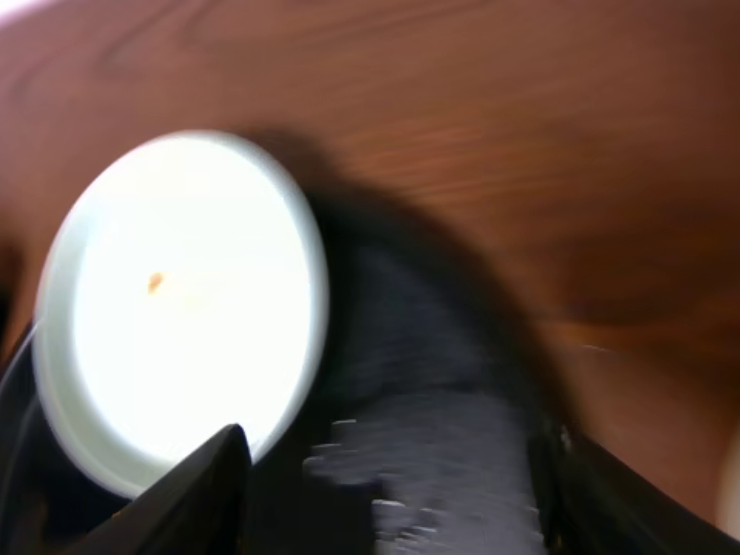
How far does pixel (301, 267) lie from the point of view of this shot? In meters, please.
~0.251 meters

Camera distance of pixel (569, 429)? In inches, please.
~7.7 inches

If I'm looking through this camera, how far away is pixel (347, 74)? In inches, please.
~11.5 inches

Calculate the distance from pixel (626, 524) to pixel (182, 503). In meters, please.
~0.056 meters

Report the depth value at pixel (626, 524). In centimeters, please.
~5.9 centimeters

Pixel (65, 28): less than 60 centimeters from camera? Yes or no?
yes

